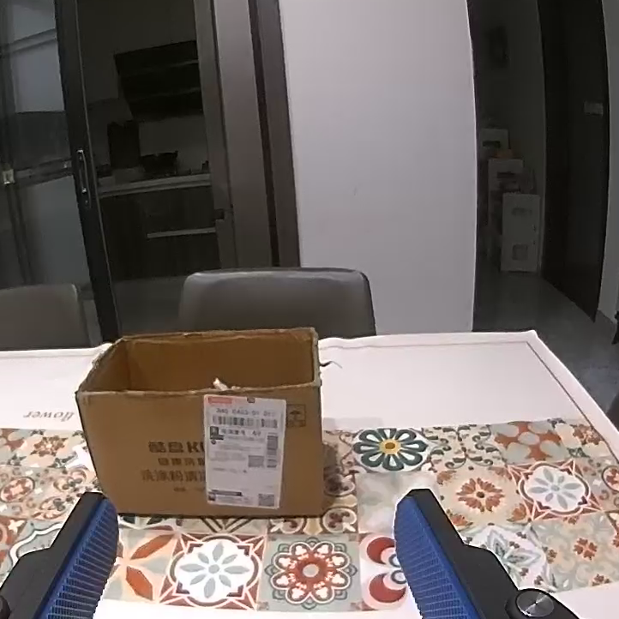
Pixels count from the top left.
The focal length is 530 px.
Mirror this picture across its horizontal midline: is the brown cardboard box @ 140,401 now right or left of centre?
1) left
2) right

1) left

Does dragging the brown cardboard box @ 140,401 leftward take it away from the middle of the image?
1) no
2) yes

2) yes

